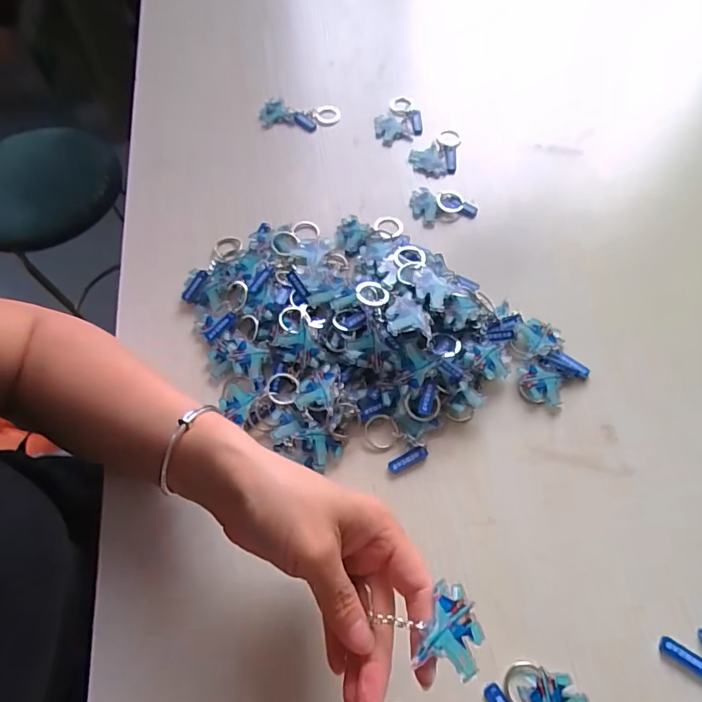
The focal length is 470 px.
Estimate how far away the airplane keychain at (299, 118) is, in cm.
49.8
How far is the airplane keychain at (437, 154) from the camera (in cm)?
47.5
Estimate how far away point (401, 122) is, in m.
0.486
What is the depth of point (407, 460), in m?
0.324
